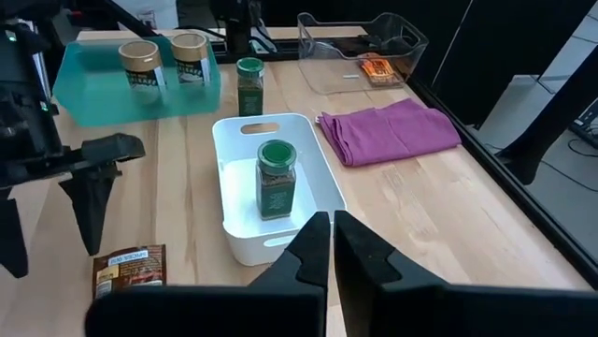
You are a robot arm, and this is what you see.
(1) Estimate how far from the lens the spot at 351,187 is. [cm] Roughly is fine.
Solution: approx. 47 centimeters
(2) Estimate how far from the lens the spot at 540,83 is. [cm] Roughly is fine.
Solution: approx. 259 centimeters
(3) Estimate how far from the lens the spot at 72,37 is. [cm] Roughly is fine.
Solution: approx. 63 centimeters
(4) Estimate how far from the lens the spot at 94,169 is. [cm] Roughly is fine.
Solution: approx. 26 centimeters
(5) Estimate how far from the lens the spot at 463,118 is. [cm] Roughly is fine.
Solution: approx. 196 centimeters
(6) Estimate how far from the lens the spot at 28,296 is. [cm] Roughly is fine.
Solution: approx. 32 centimeters
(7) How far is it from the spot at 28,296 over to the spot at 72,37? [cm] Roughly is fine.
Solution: approx. 55 centimeters
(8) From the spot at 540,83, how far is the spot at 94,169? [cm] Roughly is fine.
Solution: approx. 332 centimeters
